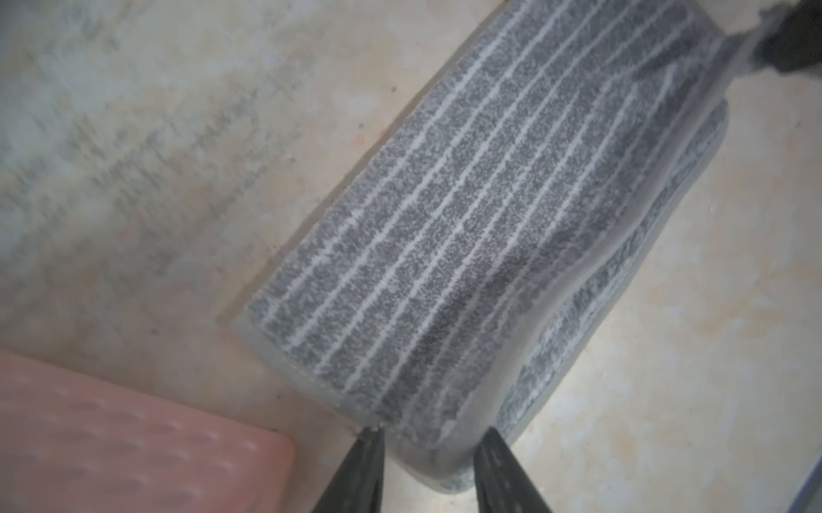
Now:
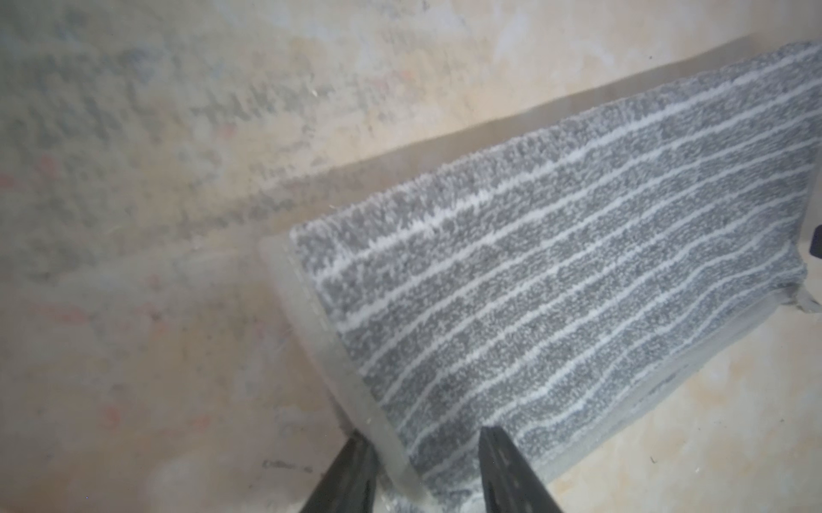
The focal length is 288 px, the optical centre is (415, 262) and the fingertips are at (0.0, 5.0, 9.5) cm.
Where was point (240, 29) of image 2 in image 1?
[195, 89]
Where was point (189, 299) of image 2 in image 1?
[233, 251]
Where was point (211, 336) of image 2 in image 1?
[254, 267]
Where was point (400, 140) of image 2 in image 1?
[311, 94]
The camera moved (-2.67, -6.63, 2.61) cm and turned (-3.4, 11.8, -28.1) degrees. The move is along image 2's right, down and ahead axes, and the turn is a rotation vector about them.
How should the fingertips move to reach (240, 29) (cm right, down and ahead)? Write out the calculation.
Match in image 1: (195, 89)
Lens distortion: small
With the camera's turn undone = (195, 89) rotated by (3.4, -11.8, 28.1) degrees = (218, -88)
Disparity in y = -88 - 29 = -117 px
Pixels from centre = -88 - 262 = -350 px
Depth = (focal length * move down - pixels from centre * move ahead) / disparity = (288 * (-6.63) - (-350) * 2.61) / (-117) = (-1909.44 - (-913.5)) / (-117) = -995.94 / (-117) = 8.5 cm
Right of the camera ≈ -5.2 cm
Down from the camera ≈ -6.5 cm
From the fingertips = (right, down, depth) - fingertips = (-5.2, -6.5, 8.5) - (0.0, 5.0, 9.5) = (-5.2, -11.5, -1.0) cm
Between the fingers? no
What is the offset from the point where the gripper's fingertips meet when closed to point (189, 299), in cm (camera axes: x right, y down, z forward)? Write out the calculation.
Match in image 1: (233, 251)
Lens distortion: small
With the camera's turn undone = (233, 251) rotated by (3.4, -11.8, 28.1) degrees = (173, 115)
Disparity in y = 115 - 299 = -184 px
Pixels from centre = 115 - 262 = -147 px
Depth = (focal length * move down - pixels from centre * move ahead) / disparity = (288 * (-6.63) - (-147) * 2.61) / (-184) = (-1909.44 - (-383.67)) / (-184) = -1525.77 / (-184) = 8.3 cm
Right of the camera = (x - centre x) * depth / focal length = (189 - 415) * 8.3 / 288 = -6.5 cm
Down from the camera = (y - centre y) * depth / focal length = (299 - 262) * 8.3 / 288 = 1.1 cm
From the fingertips = (right, down, depth) - fingertips = (-6.5, 1.1, 8.3) - (0.0, 5.0, 9.5) = (-6.5, -3.9, -1.2) cm
Between the fingers? no
